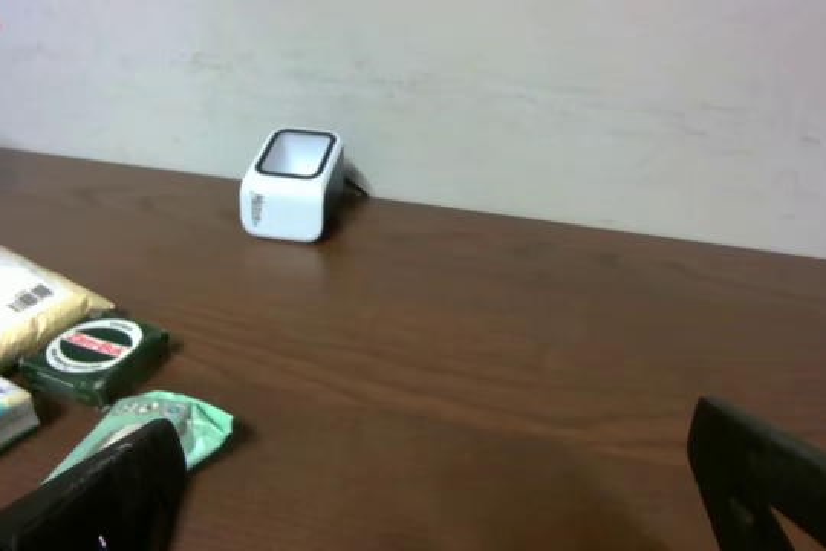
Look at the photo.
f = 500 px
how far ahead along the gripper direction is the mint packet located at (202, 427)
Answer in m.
0.144
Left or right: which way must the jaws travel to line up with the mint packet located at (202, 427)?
left
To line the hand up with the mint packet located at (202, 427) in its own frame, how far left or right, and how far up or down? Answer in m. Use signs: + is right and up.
[-0.125, -0.123]
